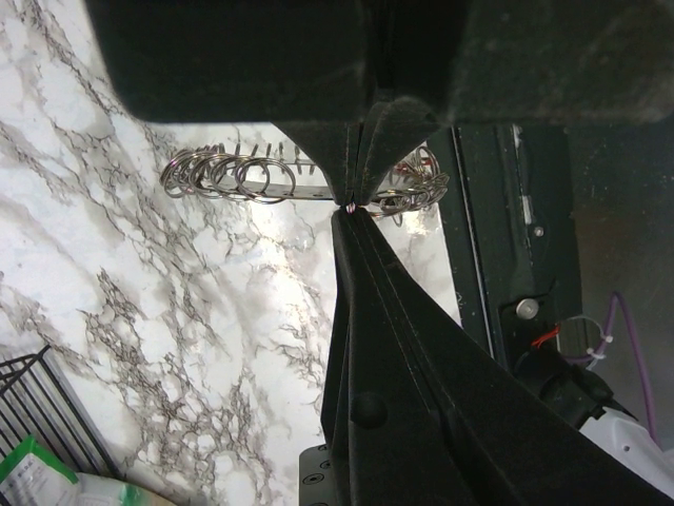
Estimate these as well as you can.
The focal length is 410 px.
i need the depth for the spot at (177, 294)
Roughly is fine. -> 467mm.
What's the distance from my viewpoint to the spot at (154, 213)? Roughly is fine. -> 435mm.
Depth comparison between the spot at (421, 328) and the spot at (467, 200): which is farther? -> The spot at (467, 200).
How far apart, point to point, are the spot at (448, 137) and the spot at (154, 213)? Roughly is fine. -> 328mm.
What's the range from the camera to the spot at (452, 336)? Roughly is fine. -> 102mm.
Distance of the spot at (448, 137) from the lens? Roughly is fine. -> 456mm.
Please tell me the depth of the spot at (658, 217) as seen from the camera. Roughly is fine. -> 517mm.
